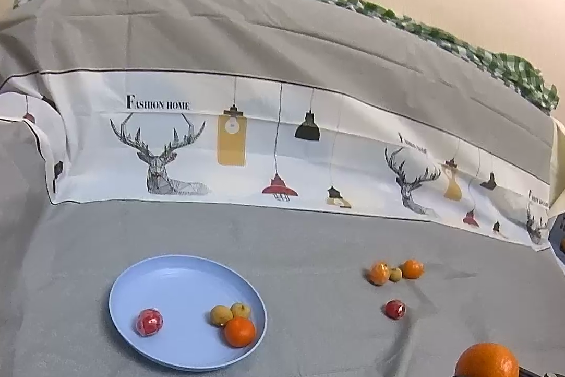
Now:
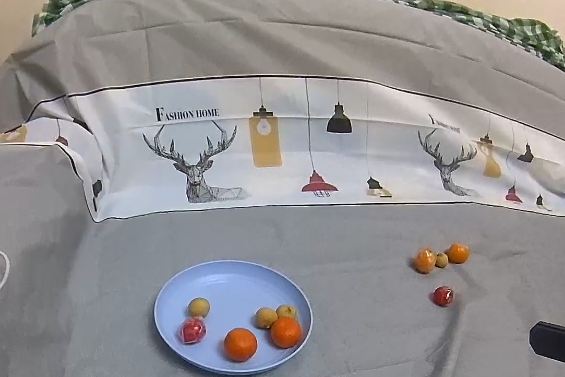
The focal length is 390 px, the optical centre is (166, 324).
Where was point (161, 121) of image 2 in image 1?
[130, 109]
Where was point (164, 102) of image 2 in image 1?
[136, 90]
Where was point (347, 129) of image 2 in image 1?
[315, 137]
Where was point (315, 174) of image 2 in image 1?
[277, 177]
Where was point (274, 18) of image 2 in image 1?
[260, 20]
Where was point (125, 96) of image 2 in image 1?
[98, 79]
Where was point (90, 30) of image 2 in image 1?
[74, 8]
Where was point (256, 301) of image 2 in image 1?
[212, 298]
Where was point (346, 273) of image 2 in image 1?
[301, 279]
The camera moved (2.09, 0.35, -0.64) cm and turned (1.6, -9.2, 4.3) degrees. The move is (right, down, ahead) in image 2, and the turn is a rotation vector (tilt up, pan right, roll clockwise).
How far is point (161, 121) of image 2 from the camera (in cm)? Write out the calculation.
Same point in image 1: (130, 109)
Lens distortion: too large to triangulate
Depth by eye: about 72.8 cm
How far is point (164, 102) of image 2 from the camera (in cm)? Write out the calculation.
Same point in image 1: (136, 90)
Lens distortion: too large to triangulate
Depth by eye: about 70.8 cm
